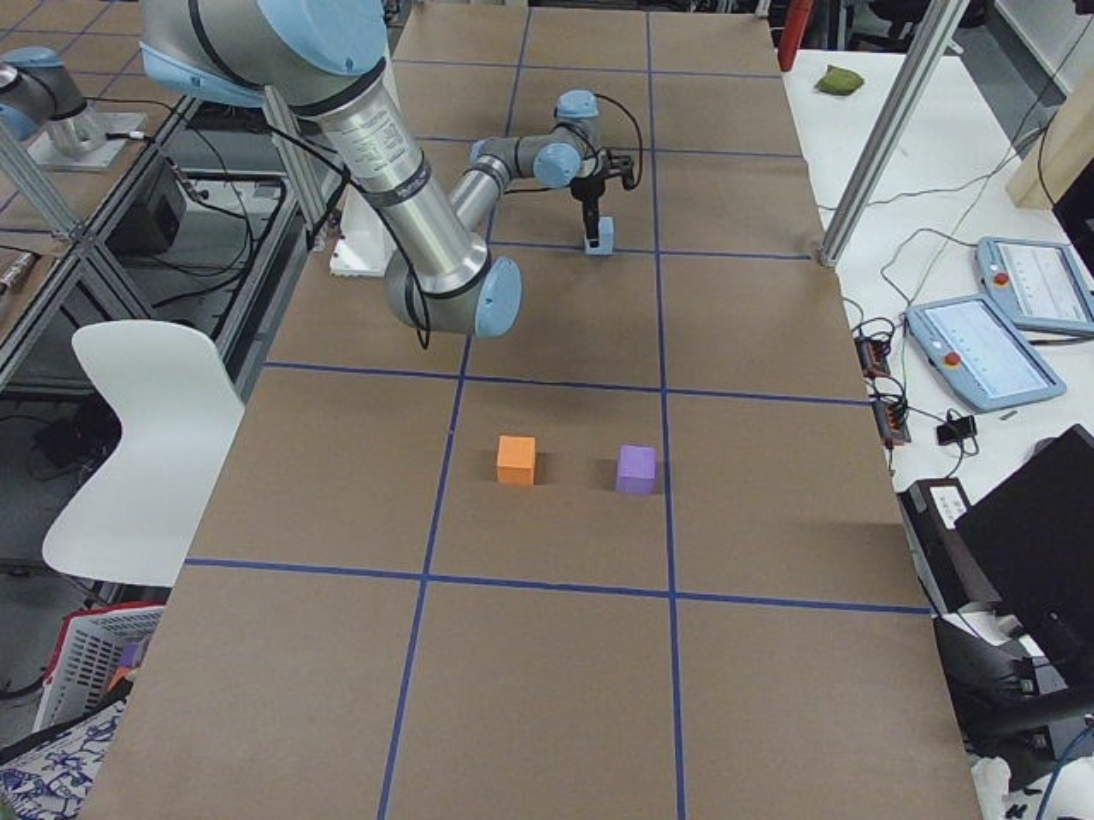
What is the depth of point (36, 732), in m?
1.44
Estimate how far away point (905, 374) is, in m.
1.37
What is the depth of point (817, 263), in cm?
141.8
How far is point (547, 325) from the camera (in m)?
1.33
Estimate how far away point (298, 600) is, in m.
0.99
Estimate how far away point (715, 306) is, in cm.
136.1
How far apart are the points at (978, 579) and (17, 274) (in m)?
2.02
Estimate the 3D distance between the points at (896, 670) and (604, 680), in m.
0.43
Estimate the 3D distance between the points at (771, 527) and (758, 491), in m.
0.07
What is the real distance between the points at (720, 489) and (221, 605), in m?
0.84
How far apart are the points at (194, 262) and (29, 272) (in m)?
1.06
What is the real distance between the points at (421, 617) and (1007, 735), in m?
0.91
